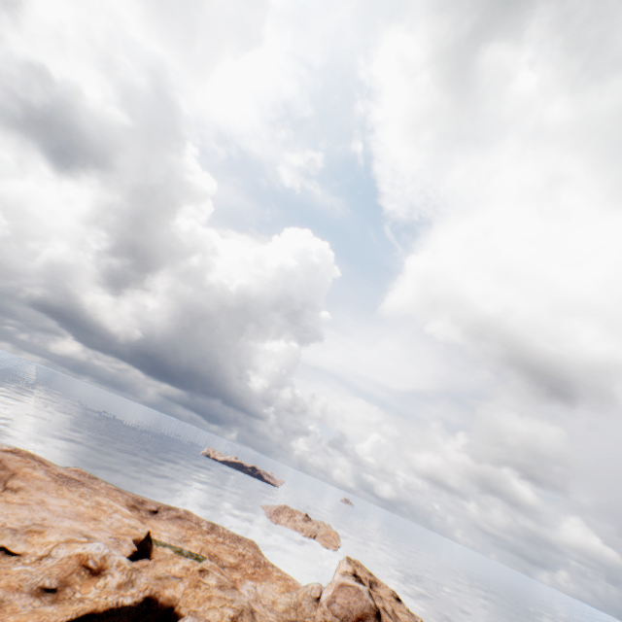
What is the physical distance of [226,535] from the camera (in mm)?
44844

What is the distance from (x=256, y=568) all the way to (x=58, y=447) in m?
66.1

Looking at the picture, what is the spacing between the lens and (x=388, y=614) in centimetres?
3819

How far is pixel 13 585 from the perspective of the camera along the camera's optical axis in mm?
16219

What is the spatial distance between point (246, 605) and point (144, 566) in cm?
821

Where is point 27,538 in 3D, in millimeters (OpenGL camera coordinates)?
(-18717, -15057, -20547)

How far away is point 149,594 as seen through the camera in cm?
1959

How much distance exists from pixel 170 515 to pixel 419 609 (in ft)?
235

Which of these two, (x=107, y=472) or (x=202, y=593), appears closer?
(x=202, y=593)

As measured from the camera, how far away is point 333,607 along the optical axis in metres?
35.3

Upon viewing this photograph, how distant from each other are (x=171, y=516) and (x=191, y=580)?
882 inches

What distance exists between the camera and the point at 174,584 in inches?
842

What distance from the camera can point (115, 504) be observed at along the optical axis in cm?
3241

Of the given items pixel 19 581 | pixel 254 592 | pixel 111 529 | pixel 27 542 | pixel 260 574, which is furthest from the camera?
pixel 260 574

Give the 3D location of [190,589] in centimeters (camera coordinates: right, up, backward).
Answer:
(-850, -1956, -2184)

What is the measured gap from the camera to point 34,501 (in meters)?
25.3

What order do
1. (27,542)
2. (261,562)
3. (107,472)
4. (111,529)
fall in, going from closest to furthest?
1. (27,542)
2. (111,529)
3. (261,562)
4. (107,472)

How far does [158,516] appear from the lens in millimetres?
39906

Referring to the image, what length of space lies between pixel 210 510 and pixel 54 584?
72.8 m

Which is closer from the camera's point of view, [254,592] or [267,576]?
[254,592]

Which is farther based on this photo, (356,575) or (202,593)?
(356,575)

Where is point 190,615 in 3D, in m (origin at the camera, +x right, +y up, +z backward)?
(-7.79, -19.62, -20.03)

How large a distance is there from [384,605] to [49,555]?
40.2 meters
